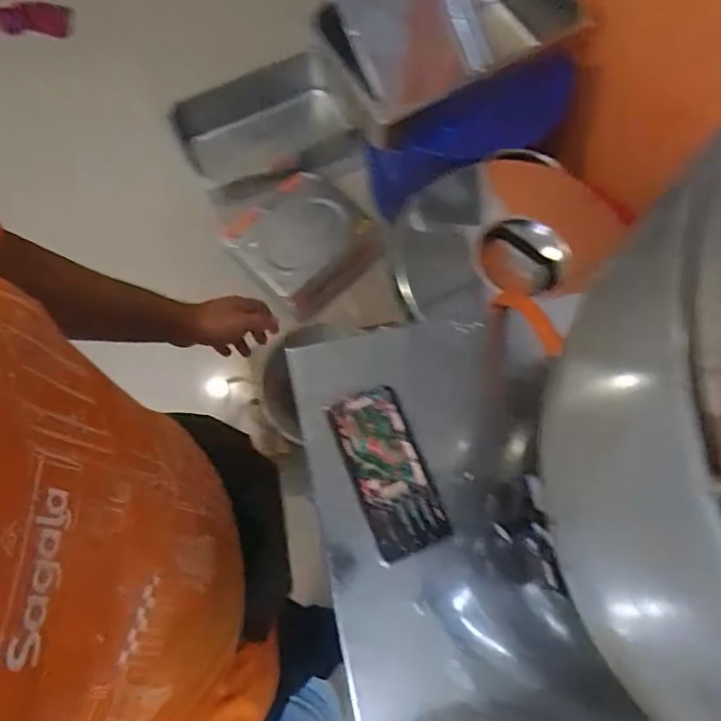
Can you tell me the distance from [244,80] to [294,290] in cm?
77.3

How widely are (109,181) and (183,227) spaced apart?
27.1 cm

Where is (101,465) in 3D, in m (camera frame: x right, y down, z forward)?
(-0.142, 0.058, 0.308)

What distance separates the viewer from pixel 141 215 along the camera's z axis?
1.567 metres

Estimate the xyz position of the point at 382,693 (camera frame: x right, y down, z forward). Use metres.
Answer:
(0.034, 0.506, 0.849)

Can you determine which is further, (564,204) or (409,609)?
(564,204)

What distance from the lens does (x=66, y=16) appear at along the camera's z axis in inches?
77.10

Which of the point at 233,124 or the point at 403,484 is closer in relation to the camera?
the point at 403,484

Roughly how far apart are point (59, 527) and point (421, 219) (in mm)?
1319

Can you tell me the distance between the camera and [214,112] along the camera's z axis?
1731 mm

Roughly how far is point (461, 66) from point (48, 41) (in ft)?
4.933

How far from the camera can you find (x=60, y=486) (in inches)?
10.87

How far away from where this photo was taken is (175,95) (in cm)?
171.6

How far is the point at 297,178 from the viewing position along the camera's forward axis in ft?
5.181

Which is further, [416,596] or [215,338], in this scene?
[416,596]

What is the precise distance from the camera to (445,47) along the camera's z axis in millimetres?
1391

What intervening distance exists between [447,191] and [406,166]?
0.479ft

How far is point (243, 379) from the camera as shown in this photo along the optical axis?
1.260 meters

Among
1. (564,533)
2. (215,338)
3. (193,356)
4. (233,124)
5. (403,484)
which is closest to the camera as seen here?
(564,533)

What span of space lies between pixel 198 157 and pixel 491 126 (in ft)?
2.799

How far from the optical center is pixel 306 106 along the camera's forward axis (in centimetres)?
164.7

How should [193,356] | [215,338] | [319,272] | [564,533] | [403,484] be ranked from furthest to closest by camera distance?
1. [319,272]
2. [193,356]
3. [215,338]
4. [403,484]
5. [564,533]

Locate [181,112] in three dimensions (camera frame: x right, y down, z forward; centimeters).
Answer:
(-55.1, -76.2, 171.9)
